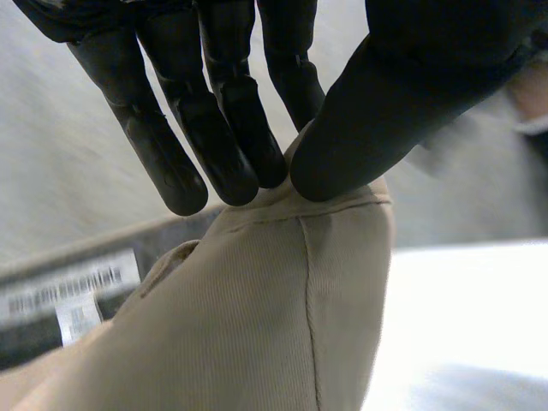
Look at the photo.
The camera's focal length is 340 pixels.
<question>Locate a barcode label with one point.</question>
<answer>column 69, row 292</answer>
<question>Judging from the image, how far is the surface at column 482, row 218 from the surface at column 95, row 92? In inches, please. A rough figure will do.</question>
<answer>46 inches.</answer>
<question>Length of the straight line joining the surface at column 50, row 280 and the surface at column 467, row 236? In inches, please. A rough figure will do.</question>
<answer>43 inches.</answer>
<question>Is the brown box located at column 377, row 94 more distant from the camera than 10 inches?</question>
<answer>I don't see a brown box.</answer>
